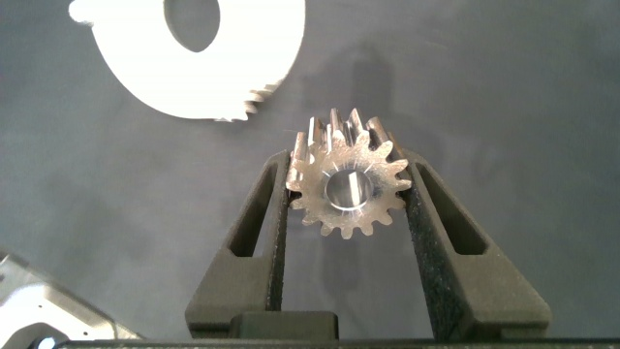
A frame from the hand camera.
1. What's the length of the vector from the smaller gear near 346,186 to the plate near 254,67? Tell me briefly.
It comes to 14.0 centimeters.
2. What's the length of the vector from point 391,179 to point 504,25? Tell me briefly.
It comes to 15.8 centimeters.
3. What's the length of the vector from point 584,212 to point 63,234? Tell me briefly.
It comes to 41.9 centimeters.
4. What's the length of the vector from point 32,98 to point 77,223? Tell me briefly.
It comes to 10.8 centimeters.
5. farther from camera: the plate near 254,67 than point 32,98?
No.
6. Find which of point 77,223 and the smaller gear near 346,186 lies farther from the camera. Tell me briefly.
Point 77,223 is deeper.
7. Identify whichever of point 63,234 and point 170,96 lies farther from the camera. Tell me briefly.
Point 63,234 sits farther back.
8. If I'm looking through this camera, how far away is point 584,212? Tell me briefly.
21.7 centimeters from the camera.
